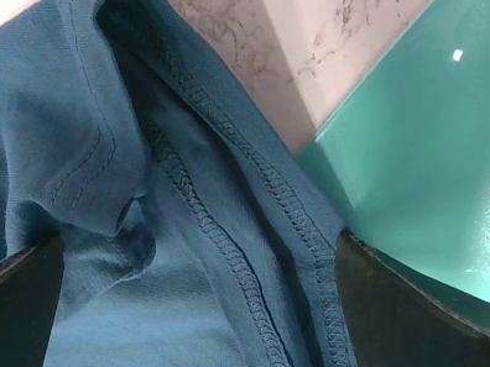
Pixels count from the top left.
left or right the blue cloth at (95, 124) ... left
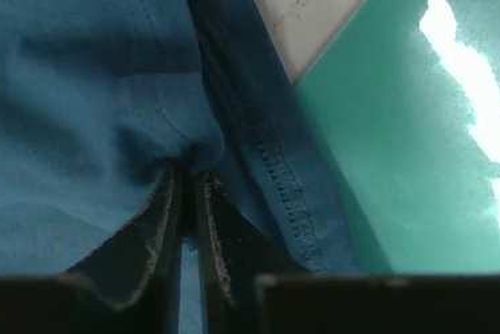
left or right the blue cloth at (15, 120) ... left
